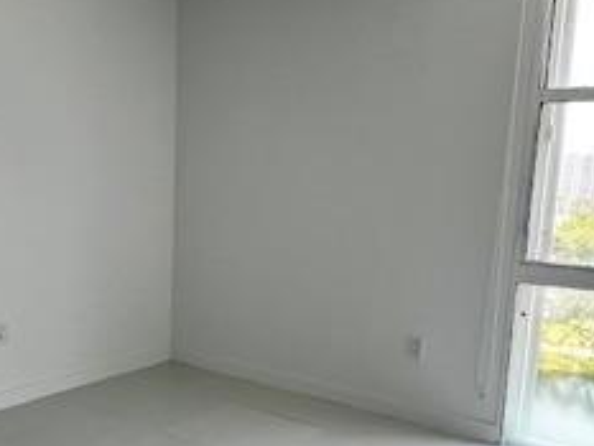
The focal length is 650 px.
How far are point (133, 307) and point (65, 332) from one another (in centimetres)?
58

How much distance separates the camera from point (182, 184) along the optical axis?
4312mm

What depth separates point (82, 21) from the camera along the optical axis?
3.59 meters

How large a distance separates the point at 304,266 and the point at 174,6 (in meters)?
1.88

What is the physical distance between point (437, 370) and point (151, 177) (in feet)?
6.85

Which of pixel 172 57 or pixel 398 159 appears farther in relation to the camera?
pixel 172 57

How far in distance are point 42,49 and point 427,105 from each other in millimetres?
2016

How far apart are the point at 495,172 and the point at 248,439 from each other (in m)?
1.76

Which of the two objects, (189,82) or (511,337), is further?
(189,82)

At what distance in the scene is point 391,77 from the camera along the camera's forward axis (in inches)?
141

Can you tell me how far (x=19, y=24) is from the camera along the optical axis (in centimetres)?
323

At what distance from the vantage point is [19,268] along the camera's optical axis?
330 cm

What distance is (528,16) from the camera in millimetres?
3250

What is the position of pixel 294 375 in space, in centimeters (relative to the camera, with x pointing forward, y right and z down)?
(394, -4, 94)

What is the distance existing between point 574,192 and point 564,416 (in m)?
1.07

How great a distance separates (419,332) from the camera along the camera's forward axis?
3554 millimetres

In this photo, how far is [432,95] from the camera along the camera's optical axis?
3.47 meters

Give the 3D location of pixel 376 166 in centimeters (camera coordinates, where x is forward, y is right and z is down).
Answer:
(364, 38, -28)

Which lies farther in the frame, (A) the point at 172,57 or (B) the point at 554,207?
(A) the point at 172,57

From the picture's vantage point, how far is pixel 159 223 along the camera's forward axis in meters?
4.24

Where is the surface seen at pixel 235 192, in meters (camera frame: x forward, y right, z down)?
(4.11, -0.42, -0.18)
